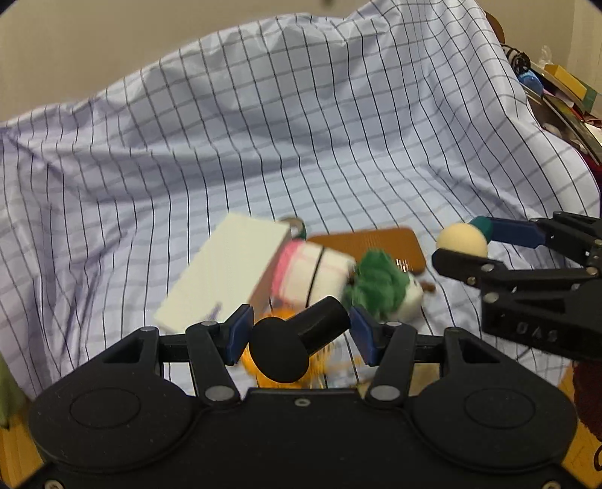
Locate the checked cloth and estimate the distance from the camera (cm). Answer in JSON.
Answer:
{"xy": [263, 132], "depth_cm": 45.6}

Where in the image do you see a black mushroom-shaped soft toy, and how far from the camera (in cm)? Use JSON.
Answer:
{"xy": [297, 339], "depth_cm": 12.7}

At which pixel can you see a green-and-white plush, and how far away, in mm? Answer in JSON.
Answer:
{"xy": [384, 288], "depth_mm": 271}

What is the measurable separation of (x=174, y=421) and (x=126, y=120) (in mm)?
468

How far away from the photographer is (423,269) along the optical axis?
0.335 meters

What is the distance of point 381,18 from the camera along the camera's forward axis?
37.9 centimetres

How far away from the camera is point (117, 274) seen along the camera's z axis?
1.195ft

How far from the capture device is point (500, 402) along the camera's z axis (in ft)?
0.151

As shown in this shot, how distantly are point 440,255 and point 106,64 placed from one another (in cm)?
54.8

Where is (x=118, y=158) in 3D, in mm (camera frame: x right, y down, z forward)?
(-303, -144, 369)

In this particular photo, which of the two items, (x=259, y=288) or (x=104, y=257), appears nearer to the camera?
(x=259, y=288)

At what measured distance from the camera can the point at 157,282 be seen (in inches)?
14.44

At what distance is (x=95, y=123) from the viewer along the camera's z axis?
1.164 feet

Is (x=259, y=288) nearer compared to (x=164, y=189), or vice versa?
(x=259, y=288)

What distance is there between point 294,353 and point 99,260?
42.7 cm

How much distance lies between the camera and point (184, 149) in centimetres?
41.1

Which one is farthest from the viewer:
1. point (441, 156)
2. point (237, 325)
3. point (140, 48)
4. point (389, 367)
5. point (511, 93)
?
point (441, 156)

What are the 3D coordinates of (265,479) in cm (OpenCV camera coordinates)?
(-0.7, 4.1, 3.6)

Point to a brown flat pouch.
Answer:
[376,245]

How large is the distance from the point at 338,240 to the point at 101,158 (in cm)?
40.3

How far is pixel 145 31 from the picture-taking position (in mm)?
305

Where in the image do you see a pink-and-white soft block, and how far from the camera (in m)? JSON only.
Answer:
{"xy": [312, 277], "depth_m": 0.288}

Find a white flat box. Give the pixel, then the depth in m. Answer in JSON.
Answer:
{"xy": [222, 278], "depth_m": 0.301}
